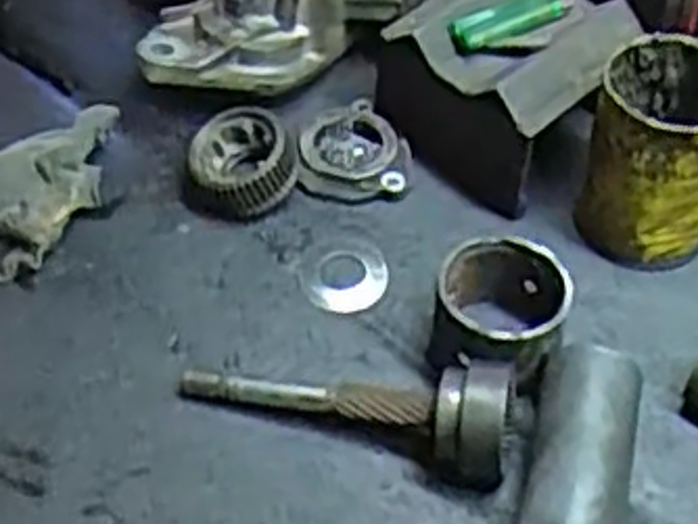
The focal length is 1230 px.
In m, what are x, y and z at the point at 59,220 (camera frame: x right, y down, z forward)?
(-0.170, -0.024, 0.711)

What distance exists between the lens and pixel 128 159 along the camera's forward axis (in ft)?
2.55

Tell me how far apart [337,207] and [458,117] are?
0.09 m

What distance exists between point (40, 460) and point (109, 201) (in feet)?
0.61

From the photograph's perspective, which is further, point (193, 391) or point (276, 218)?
point (276, 218)

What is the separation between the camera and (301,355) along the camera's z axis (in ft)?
2.25

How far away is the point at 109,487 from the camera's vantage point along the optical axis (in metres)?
0.63

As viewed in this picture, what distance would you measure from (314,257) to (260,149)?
8.0 centimetres

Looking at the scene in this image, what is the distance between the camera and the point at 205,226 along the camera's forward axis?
739 millimetres

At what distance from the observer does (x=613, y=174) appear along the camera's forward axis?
2.287 ft

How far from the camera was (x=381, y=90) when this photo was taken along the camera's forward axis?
768 millimetres

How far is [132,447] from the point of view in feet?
2.12

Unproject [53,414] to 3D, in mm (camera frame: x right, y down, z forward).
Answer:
(-159, 82, 659)

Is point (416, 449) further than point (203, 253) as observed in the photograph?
No

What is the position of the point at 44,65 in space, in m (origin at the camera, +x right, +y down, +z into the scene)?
(-0.215, -0.139, 0.851)

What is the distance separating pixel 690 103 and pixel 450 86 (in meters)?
0.14

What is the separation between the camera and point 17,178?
0.74 m

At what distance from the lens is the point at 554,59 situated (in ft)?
2.30

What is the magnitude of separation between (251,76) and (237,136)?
0.05 meters

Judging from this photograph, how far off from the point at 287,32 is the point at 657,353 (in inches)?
11.61
